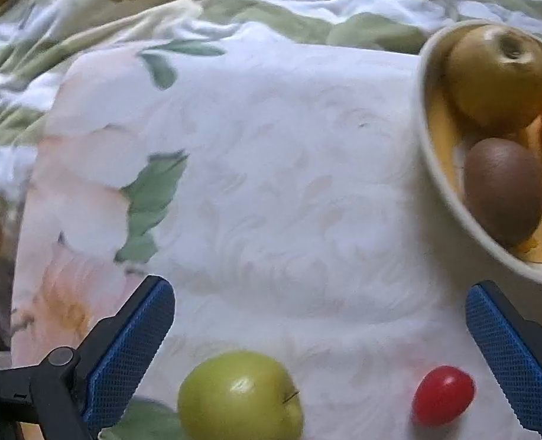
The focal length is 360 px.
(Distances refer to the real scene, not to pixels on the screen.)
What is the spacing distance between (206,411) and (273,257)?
9.0cm

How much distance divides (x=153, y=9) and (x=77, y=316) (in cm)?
47.0

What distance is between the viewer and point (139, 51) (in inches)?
9.12

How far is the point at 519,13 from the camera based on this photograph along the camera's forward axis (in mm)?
523

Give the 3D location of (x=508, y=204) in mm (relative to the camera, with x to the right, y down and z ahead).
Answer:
(120, -6, 158)

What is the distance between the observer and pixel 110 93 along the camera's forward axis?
0.713 feet

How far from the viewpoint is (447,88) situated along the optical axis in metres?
0.208

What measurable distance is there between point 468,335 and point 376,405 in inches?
2.62

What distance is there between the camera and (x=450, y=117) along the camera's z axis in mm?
212

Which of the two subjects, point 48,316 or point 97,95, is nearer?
point 48,316

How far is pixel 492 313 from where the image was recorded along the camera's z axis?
3.49 inches

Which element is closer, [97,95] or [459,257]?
[459,257]

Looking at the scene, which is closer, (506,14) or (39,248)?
(39,248)

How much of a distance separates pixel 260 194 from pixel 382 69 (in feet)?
0.414

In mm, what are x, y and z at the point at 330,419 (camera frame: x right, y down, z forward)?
(27, 106, 169)

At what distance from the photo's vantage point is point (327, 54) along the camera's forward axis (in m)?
0.239

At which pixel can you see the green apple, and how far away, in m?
(240,406), 0.128 m

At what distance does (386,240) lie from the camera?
196mm
